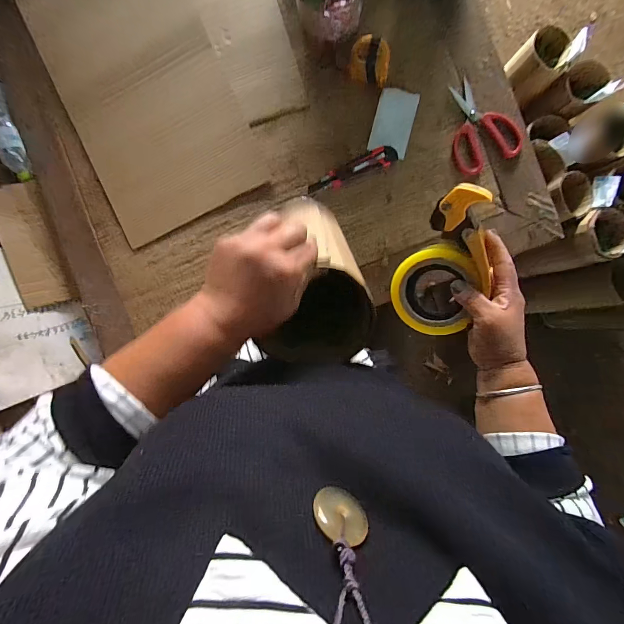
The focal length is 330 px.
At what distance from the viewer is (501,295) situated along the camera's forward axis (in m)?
0.370

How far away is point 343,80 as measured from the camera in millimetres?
639

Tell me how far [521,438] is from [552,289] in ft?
3.311

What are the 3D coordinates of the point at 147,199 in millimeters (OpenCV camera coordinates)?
(-345, -235, 691)

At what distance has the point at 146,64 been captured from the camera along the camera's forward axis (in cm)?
63.5

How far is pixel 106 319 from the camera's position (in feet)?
2.398

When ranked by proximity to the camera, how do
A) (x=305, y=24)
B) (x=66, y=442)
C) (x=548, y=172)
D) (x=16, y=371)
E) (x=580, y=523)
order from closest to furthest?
(x=580, y=523), (x=66, y=442), (x=305, y=24), (x=16, y=371), (x=548, y=172)

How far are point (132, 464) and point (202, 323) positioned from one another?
11.1cm

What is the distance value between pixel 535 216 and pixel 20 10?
3.622 ft

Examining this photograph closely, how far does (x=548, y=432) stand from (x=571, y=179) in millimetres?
807

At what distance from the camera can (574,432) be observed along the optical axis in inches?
50.62

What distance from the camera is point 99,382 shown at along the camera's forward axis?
0.257m

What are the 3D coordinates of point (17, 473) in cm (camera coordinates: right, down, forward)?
(-20.0, 11.0, 22.4)

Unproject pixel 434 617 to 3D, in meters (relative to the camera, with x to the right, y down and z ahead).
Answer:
(0.048, 0.120, 0.130)

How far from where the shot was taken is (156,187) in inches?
27.02

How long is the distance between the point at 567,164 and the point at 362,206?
548mm

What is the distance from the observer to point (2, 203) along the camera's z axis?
0.684m

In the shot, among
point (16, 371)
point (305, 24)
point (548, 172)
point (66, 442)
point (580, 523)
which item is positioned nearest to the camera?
point (580, 523)

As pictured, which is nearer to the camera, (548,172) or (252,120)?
(252,120)

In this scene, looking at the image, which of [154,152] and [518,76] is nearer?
[154,152]

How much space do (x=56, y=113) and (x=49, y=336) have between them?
0.472 metres

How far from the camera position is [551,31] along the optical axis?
2.542 ft

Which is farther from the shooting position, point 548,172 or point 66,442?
point 548,172
